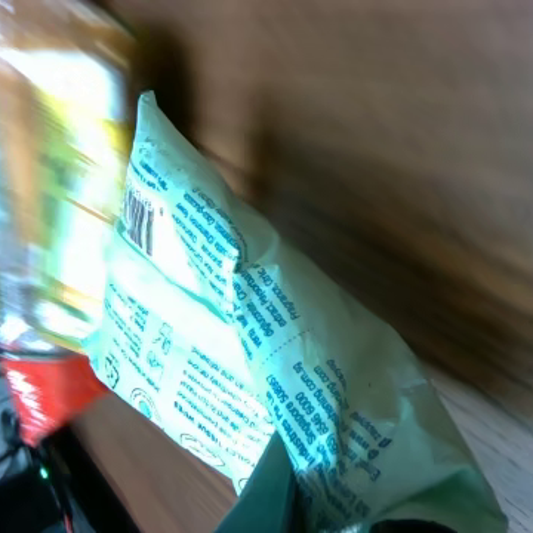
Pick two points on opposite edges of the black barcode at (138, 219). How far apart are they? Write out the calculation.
Real size ~ 1.2 cm
Endpoints: (138, 191), (138, 246)
Apparent size = 246 - 191 = 55 px
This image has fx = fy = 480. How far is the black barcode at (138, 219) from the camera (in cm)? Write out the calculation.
Distance from the camera = focal length * real size / apparent size = 480 * 1.2 / 55 = 10.5 cm
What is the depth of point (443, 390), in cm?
13.1
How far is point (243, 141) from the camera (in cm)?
16.3
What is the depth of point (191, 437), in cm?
10.8
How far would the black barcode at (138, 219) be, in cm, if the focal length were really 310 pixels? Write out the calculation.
Distance from the camera = focal length * real size / apparent size = 310 * 1.2 / 55 = 6.8 cm
